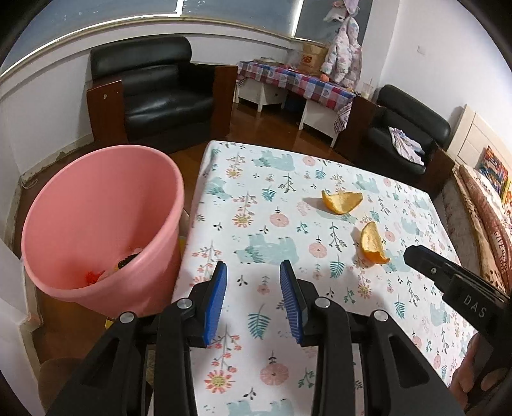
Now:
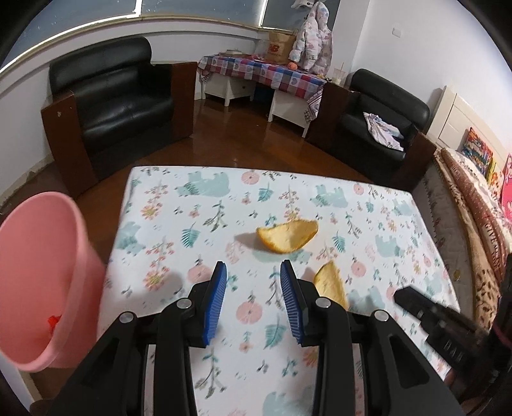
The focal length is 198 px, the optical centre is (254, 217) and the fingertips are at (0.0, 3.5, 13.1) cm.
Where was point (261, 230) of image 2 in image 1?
[324, 193]
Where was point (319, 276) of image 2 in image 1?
[365, 230]
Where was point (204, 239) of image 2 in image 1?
[280, 197]
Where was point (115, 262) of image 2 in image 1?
[206, 203]
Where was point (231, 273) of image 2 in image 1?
[302, 221]
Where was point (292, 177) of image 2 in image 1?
[339, 165]
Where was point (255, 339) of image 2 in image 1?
[323, 270]
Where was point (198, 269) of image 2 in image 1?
[277, 216]
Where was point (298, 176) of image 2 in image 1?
[343, 165]
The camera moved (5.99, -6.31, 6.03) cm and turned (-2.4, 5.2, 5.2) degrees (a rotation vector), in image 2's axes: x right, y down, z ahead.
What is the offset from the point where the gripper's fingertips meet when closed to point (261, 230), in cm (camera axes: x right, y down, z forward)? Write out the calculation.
Same point in image 1: (324, 193)
Lens distortion: small
With the camera's turn undone = (324, 193) rotated by (2.4, -5.2, -5.2) degrees = (302, 180)
Disparity in y = 180 - 230 = -50 px
Pixels from centre = 180 - 217 = -37 px
Depth = (focal length · move down - pixels from centre · move ahead) / disparity = (198 · (-6.31) - (-37) · 6.03) / (-50) = (-1249.38 - (-223.11)) / (-50) = -1026.27 / (-50) = 20.5 cm
Right of the camera = (x - centre x) · depth / focal length = (261 - 254) · 20.5 / 198 = 0.7 cm
Down from the camera = (y - centre y) · depth / focal length = (230 - 217) · 20.5 / 198 = 1.3 cm
Offset = (right, down, depth) - fingertips = (0.7, 1.3, 20.5) - (0.0, 3.5, 13.1) = (0.7, -2.2, 7.4) cm
Between the fingers? no
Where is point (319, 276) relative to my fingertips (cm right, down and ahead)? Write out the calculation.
Same point in image 1: (365, 230)
Lens distortion: large, but it has little effect on this depth
With the camera's turn undone = (365, 230) rotated by (2.4, -5.2, -5.2) degrees = (343, 212)
Disparity in y = 212 - 276 = -64 px
Pixels from centre = 212 - 217 = -5 px
Depth = (focal length · move down - pixels from centre · move ahead) / disparity = (198 · (-6.31) - (-5) · 6.03) / (-64) = (-1249.38 - (-30.15)) / (-64) = -1219.23 / (-64) = 19.1 cm
Right of the camera ≈ 6.7 cm
Down from the camera ≈ 6.2 cm
Offset = (right, down, depth) - fingertips = (6.7, 6.2, 19.1) - (0.0, 3.5, 13.1) = (6.7, 2.7, 6.0) cm
Between the fingers? no
